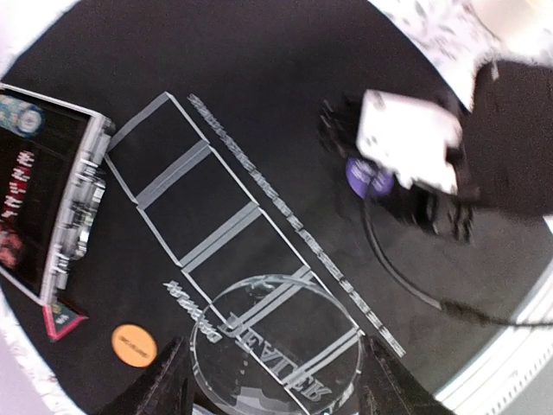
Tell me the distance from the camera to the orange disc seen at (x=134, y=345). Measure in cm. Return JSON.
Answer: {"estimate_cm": 26.1}
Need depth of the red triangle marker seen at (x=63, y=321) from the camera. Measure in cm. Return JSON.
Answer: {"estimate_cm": 25.7}
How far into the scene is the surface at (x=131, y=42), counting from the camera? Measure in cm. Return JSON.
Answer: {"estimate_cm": 28.2}
